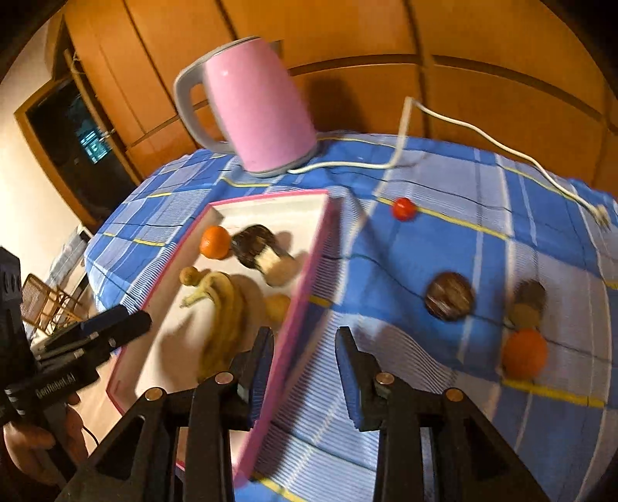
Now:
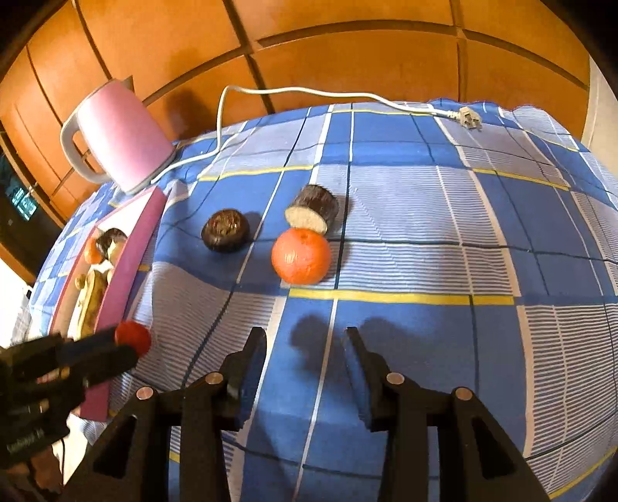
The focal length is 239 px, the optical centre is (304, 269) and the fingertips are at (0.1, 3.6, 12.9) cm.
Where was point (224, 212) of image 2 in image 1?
[455, 277]
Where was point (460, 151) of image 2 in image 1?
[599, 258]
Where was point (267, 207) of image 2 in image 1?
[476, 275]
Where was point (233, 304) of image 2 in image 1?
[462, 385]
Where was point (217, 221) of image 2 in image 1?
[452, 288]
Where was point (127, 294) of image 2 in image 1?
[298, 332]
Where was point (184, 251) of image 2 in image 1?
[403, 311]
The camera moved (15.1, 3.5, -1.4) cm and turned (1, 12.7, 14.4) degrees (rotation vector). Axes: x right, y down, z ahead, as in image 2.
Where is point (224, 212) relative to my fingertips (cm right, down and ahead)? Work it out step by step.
Same point in image 1: (455, 277)
Lens distortion: too large to triangulate
Depth by eye ≈ 20.1 cm
Right of the camera ≈ -7.2 cm
Down from the camera ≈ -5.1 cm
From the fingertips = (right, down, depth) − fingertips = (-7.2, -5.1, 20.1) − (0.1, 3.6, 12.9) = (-7.3, -8.7, 7.2) cm
Would the fingertips close on that exact spot? no
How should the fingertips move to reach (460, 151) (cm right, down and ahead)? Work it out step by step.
Same point in image 1: (599, 258)
Lens distortion: too large to triangulate
Depth by eye ≈ 21.0 cm
Right of the camera ≈ 18.5 cm
Down from the camera ≈ -13.9 cm
From the fingertips = (right, down, depth) − fingertips = (18.5, -13.9, 21.0) − (0.1, 3.6, 12.9) = (18.4, -17.5, 8.1) cm
Would the fingertips close on that exact spot? no
